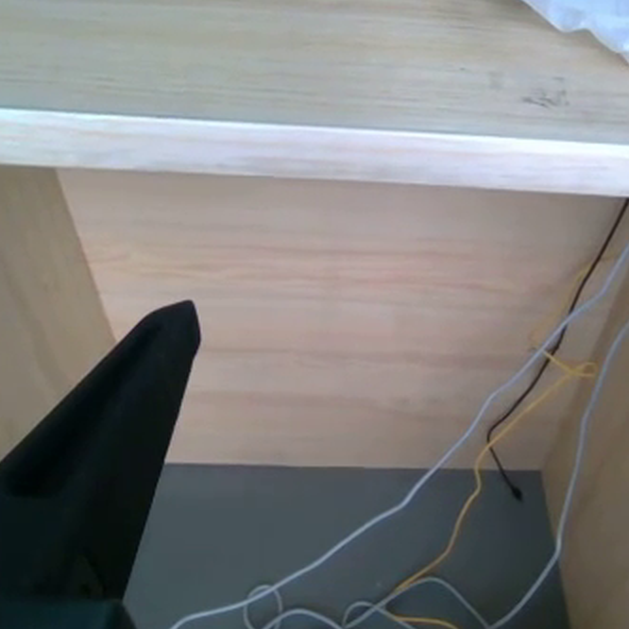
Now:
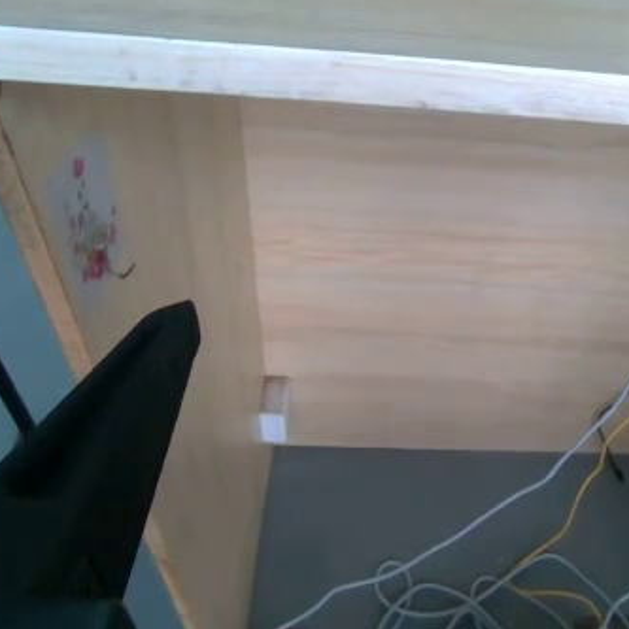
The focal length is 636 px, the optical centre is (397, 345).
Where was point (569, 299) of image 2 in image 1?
[429, 314]
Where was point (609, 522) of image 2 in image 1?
[499, 544]
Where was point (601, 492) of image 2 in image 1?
[495, 512]
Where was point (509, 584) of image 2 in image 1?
[383, 610]
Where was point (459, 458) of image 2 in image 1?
[350, 475]
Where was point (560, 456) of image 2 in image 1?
[456, 473]
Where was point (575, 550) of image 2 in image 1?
[457, 574]
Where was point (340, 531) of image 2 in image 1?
[215, 551]
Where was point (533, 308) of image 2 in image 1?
[394, 324]
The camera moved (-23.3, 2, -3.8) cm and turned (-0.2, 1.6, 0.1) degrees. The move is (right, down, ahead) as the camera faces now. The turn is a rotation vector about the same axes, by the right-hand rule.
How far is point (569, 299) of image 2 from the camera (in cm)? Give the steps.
Match in image 1: (429, 314)
Lens distortion: small
With the camera's turn undone = (429, 314) rotated by (0.2, -1.6, -0.1) degrees = (411, 312)
Shift in x = 411 - 569 = -158 px
Pixels from centre = 411 - 397 = 14 px
Depth = (focal length * move right - pixels from centre * move ahead) / shift = (636 * (-23.3) - 14 * (-3.8)) / (-158) = (-14818.8 - (-53.2)) / (-158) = -14765.6 / (-158) = 93.5 cm
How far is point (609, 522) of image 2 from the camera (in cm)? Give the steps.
Match in image 1: (499, 544)
Lens distortion: small
With the camera's turn undone = (499, 544) rotated by (0.2, -1.6, -0.1) degrees = (481, 541)
Shift in x = 481 - 609 = -128 px
Pixels from centre = 481 - 397 = 84 px
Depth = (focal length * move right - pixels from centre * move ahead) / shift = (636 * (-23.3) - 84 * (-3.8)) / (-128) = (-14818.8 - (-319.2)) / (-128) = -14499.6 / (-128) = 113.3 cm
